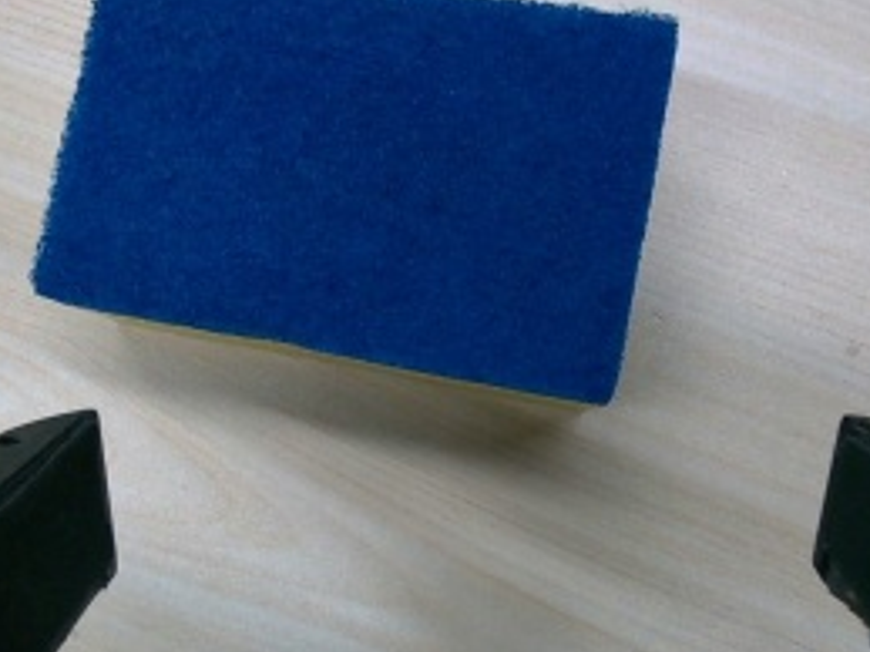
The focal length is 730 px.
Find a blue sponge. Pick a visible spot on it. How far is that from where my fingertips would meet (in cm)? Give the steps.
Where the fingertips would meet: pixel (456, 431), depth ~ 11.2 cm
Blue sponge: pixel (361, 176), depth ~ 13.3 cm
Ahead = object depth - fingertip depth = 13.3 - 11.2 = 2.1 cm
Right of the fingertips ~ -1.6 cm
Down from the fingertips ~ -4.5 cm
Total distance = sqrt(ahead**2 + right**2 + down**2) = sqrt(2.1**2 + (-1.6)**2 + (-4.5)**2) = 5.2 cm
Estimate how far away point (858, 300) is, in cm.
15.1
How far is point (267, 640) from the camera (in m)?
0.162
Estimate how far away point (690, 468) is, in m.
0.153
